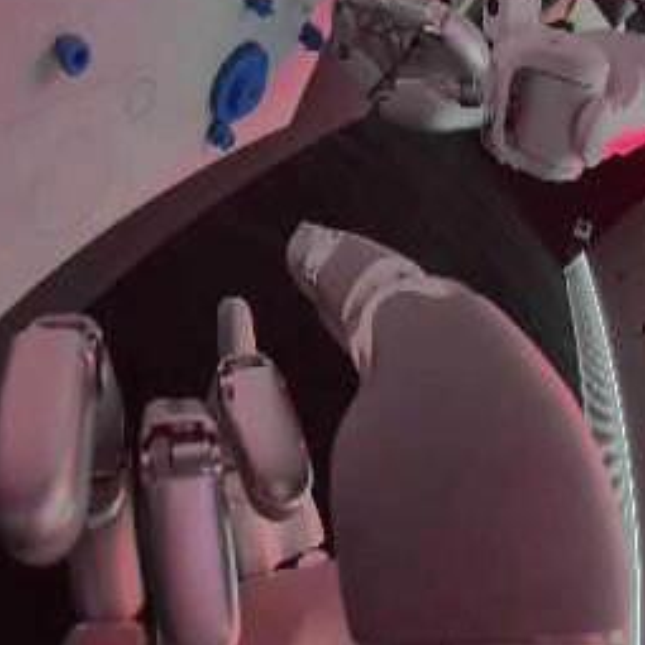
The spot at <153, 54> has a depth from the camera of 177 millimetres.
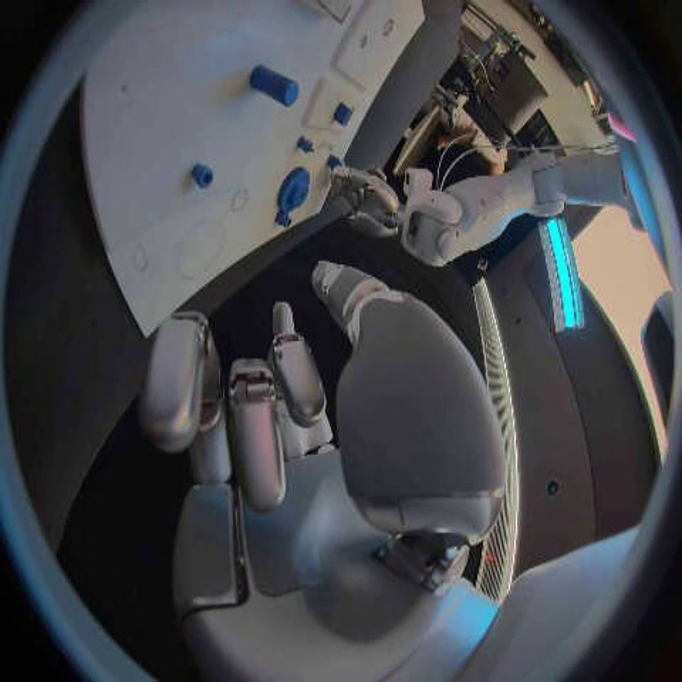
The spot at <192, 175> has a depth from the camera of 109 millimetres.
